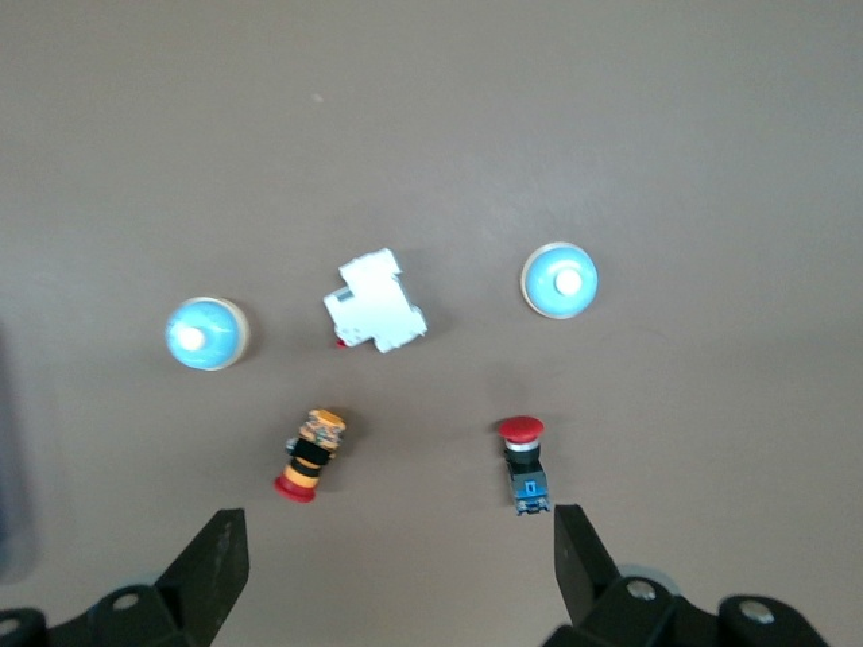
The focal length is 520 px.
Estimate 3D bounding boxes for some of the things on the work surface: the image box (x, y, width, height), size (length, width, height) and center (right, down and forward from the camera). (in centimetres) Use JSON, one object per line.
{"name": "blue round knob", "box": [520, 243, 79, 76], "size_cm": [6.0, 5.8, 3.6], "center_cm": [10.5, -3.6, 43.9]}
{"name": "blue round knob", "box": [165, 297, 84, 74], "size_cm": [6.0, 5.9, 4.1], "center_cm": [-18.8, 0.8, 44.5]}

